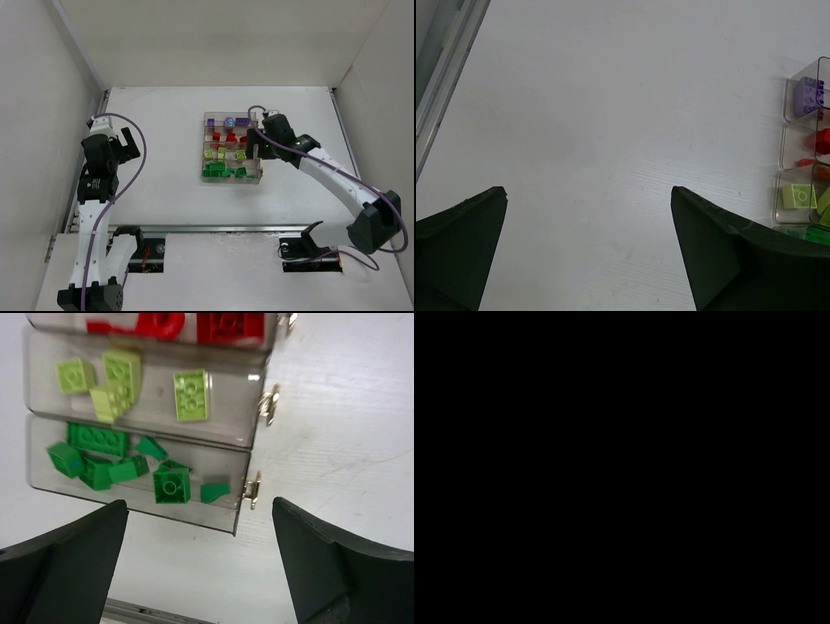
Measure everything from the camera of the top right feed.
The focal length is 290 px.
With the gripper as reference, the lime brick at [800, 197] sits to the right.
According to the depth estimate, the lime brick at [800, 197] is 38.3 cm from the camera.
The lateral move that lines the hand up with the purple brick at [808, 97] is 32.1 cm to the right.
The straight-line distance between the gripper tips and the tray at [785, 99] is 43.1 cm.
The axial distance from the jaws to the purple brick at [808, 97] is 25.6 cm.
